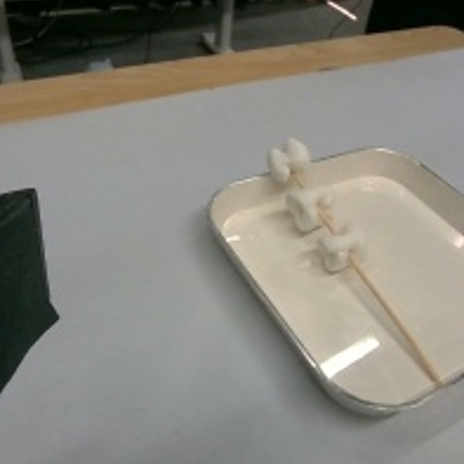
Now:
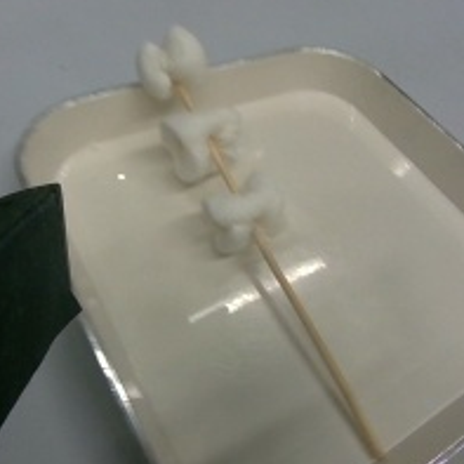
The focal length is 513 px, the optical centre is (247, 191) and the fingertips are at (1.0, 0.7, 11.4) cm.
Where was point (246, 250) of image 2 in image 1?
[345, 269]
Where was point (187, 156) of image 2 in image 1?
[305, 214]
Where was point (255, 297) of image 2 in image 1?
[353, 296]
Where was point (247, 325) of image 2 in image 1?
[350, 310]
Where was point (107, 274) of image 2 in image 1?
[269, 285]
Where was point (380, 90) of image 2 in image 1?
[420, 174]
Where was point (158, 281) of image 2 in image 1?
[295, 287]
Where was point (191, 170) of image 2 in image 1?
[308, 223]
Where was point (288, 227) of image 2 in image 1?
[369, 256]
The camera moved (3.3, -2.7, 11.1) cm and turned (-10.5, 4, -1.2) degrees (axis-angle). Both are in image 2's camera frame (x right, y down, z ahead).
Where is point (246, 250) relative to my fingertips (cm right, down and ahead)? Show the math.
In image 1: (345, 269)
Lens distortion: small
Corrected for the turn = (345, 269) rotated by (10.5, -4, 1.2) degrees = (307, 176)
Shift in y = 176 - 250 = -74 px
Pixels from centre = 176 - 191 = -15 px
Depth = (focal length * move down - pixels from centre * move ahead) / shift = (513 * (-2.7) - (-15) * 11.1) / (-74) = (-1385.1 - (-166.5)) / (-74) = -1218.6 / (-74) = 16.5 cm
Right of the camera = (x - centre x) * depth / focal length = (246 - 247) * 16.5 / 513 = 0.0 cm
Down from the camera = (y - centre y) * depth / focal length = (250 - 191) * 16.5 / 513 = 1.9 cm
From the fingertips = (right, down, depth) - fingertips = (0.0, 1.9, 16.5) - (1.0, 0.7, 11.4) = (-1.0, 1.2, 5.1) cm
Between the fingers? no
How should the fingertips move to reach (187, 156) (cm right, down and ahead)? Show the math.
In image 1: (305, 214)
Lens distortion: small
Corrected for the turn = (305, 214) rotated by (10.5, -4, 1.2) degrees = (270, 120)
Shift in x = 270 - 187 = 83 px
Pixels from centre = 270 - 247 = 23 px
Depth = (focal length * move right - pixels from centre * move ahead) / shift = (513 * 3.3 - 23 * 11.1) / 83 = (1692.9 - 255.3) / 83 = 1437.6 / 83 = 17.3 cm
Right of the camera = (x - centre x) * depth / focal length = (187 - 247) * 17.3 / 513 = -2.0 cm
Down from the camera = (y - centre y) * depth / focal length = (156 - 191) * 17.3 / 513 = -1.2 cm
From the fingertips = (right, down, depth) - fingertips = (-2.0, -1.2, 17.3) - (1.0, 0.7, 11.4) = (-3.0, -1.9, 5.9) cm
Between the fingers? no
